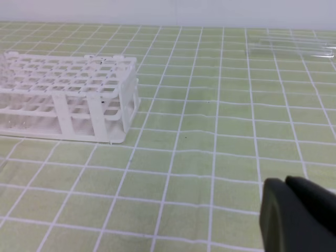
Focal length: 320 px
checking depth order, pixel x=56, y=199 or the holder at x=63, y=113 nearer the camera? pixel x=56, y=199
How long would a straight line from pixel x=105, y=64 to the holder at x=63, y=113 be? around 9.2 centimetres
So how far away from us is pixel x=329, y=161 in this picture? around 35.6 centimetres
For this photo, is pixel x=200, y=59 or pixel x=149, y=194 closer to the camera? pixel x=149, y=194
Give an estimate of the distance between pixel x=56, y=199 and pixel x=330, y=26. around 69.7 centimetres
